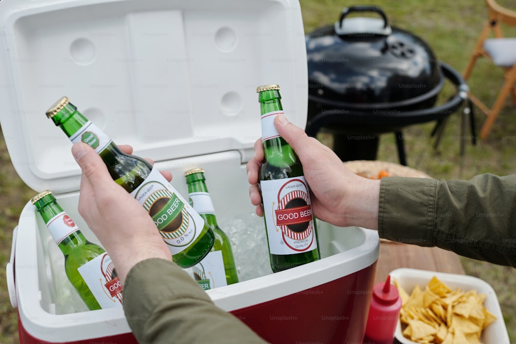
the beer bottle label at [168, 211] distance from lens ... 71.9 centimeters.
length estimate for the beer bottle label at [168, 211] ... 8.6 centimeters.
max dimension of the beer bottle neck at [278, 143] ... 9.4 centimeters.
